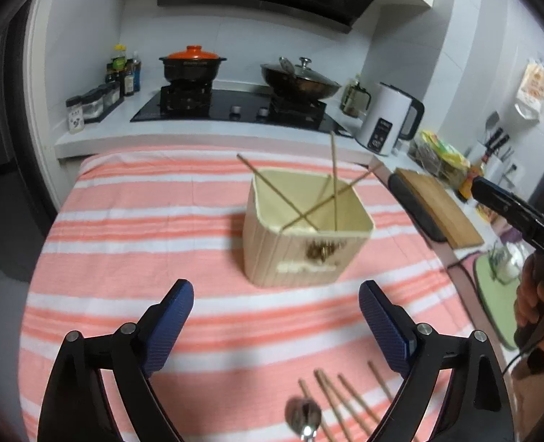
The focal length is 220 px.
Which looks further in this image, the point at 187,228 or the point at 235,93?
the point at 235,93

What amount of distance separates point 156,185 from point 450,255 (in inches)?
27.09

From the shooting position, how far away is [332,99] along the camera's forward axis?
1084 mm

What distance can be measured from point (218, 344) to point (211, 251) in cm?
15.1

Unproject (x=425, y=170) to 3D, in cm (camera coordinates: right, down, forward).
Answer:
(61.4, -20.3, 71.9)

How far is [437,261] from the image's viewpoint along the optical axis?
0.429 metres

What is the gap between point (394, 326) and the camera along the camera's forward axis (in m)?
0.072

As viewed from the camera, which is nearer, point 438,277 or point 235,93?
point 438,277

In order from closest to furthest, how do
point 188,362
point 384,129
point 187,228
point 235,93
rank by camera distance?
1. point 188,362
2. point 187,228
3. point 384,129
4. point 235,93

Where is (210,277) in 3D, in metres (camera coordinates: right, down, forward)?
(-0.091, 0.084, 0.314)

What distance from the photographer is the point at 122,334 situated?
0.208 ft

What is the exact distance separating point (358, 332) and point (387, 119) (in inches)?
25.00

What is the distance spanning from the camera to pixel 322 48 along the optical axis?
85.1 centimetres

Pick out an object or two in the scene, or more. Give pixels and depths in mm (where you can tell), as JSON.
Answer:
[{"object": "shiny metal spoon", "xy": [303, 415]}, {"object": "pink-and-white striped cloth", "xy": [132, 235], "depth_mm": 329}]

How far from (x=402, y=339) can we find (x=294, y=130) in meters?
0.674

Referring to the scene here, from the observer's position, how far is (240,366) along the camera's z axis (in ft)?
0.763

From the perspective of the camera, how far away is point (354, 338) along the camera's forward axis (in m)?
0.284

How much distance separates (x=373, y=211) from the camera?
0.521 metres
